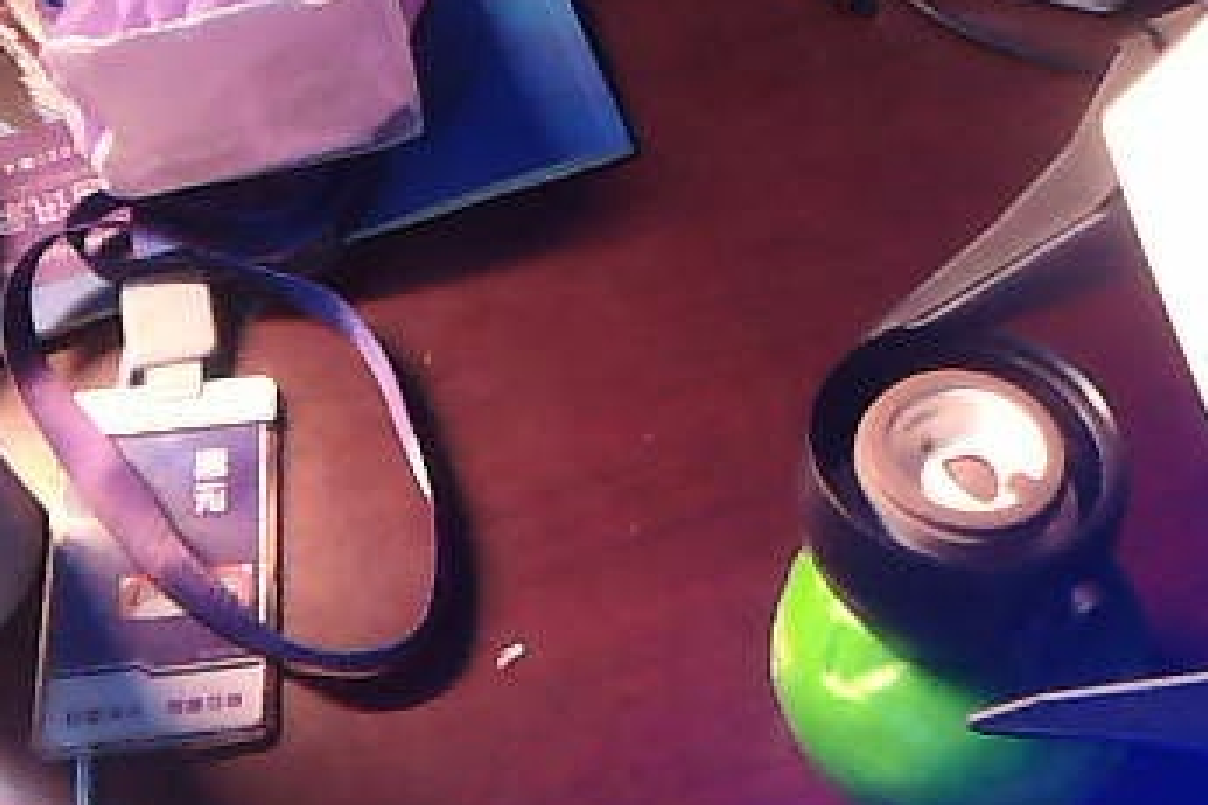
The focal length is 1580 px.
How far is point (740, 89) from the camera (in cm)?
51.5
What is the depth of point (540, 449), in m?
0.446
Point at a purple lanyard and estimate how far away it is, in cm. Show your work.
Location: (113, 491)
Endpoints: (117, 539), (368, 332)
Size in pixels = √((368 − 117)² + (539 − 332)²) = 325 px
Physical size ≈ 8.9 cm
Depth = focal length × physical size / size in pixels = 1580 × 8.9 / 325 = 43.3 cm
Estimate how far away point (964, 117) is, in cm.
50.0
